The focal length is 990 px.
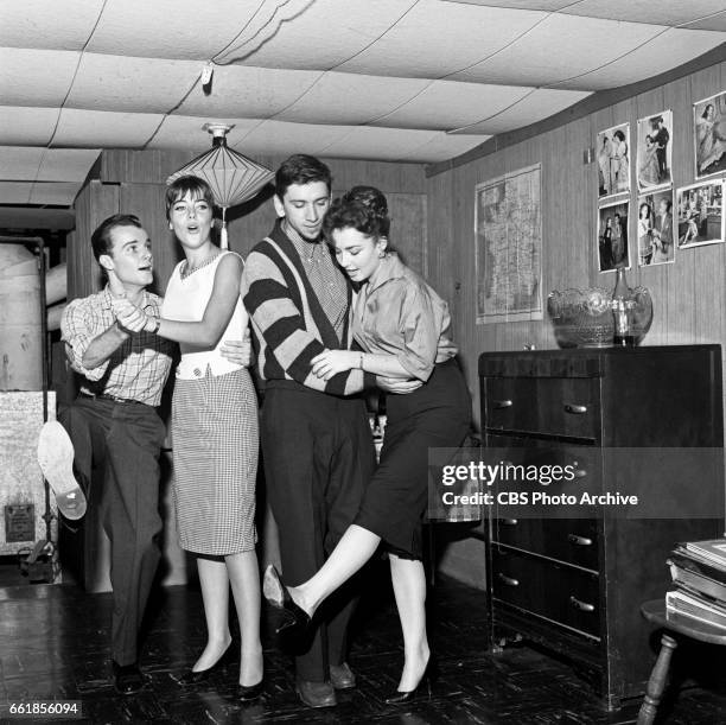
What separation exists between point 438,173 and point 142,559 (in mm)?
2954

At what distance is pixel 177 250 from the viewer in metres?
5.31

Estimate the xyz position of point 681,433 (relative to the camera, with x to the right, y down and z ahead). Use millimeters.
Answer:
(1118, 250, 3459)

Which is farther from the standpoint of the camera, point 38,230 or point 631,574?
point 38,230

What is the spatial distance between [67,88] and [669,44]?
2.24 metres

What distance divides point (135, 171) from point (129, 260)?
5.89ft

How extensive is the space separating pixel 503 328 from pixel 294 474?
1963 millimetres

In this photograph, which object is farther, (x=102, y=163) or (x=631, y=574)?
(x=102, y=163)

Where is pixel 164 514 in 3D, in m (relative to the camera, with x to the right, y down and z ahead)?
(-1.05, 0.80, 5.21)

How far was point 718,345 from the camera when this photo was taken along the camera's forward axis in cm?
349

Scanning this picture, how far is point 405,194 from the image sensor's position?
5.66m

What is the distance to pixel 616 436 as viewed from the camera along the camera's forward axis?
335 cm

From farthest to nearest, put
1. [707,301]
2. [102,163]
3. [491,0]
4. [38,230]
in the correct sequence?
1. [38,230]
2. [102,163]
3. [707,301]
4. [491,0]

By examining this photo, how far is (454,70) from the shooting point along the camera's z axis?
3656mm

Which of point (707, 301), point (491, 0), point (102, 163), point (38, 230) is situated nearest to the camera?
point (491, 0)

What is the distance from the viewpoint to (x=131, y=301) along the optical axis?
347 cm

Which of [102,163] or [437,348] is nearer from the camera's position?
[437,348]

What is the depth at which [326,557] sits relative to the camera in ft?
11.8

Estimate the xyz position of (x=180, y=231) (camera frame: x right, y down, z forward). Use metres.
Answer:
(-0.66, -0.47, 3.55)

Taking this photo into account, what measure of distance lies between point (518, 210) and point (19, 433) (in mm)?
3697

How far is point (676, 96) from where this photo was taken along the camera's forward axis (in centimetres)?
367

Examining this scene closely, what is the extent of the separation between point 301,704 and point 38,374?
204 inches

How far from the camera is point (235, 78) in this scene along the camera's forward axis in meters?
3.74
